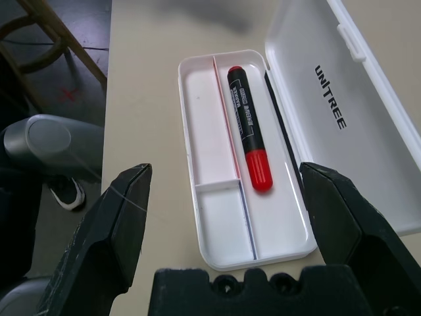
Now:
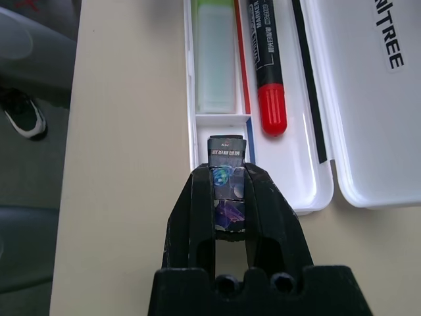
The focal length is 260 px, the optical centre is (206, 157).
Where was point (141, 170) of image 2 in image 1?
[158, 236]
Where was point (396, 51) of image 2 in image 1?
[340, 116]
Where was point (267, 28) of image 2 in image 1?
[245, 107]
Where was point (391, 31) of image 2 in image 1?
[333, 101]
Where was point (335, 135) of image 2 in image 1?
hidden
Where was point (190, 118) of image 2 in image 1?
[192, 188]
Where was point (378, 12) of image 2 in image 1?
[323, 87]
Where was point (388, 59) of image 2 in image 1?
[336, 122]
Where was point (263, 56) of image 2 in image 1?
[245, 129]
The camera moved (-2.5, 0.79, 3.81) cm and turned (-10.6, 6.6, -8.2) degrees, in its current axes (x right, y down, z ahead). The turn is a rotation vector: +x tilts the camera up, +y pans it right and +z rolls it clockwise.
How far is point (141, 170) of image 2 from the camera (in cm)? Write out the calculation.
In image 1: (158, 236)
Lens distortion: small
Corrected for the turn = (158, 236) rotated by (10.6, -6.6, 8.2) degrees = (121, 178)
Shift in x = 121 - 141 = -20 px
Pixels from centre = 121 - 206 = -85 px
Depth = (focal length * move right - pixels from centre * move ahead) / shift = (260 * (-2.5) - (-85) * 3.81) / (-20) = (-650 - (-323.85)) / (-20) = -326.15 / (-20) = 16.3 cm
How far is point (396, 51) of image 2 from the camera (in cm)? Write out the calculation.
In image 1: (340, 116)
Lens distortion: small
Corrected for the turn = (340, 116) rotated by (10.6, -6.6, 8.2) degrees = (316, 86)
Shift in x = 316 - 396 = -80 px
Pixels from centre = 316 - 206 = 110 px
Depth = (focal length * move right - pixels from centre * move ahead) / shift = (260 * (-2.5) - 110 * 3.81) / (-80) = (-650 - 419.1) / (-80) = -1069.1 / (-80) = 13.4 cm
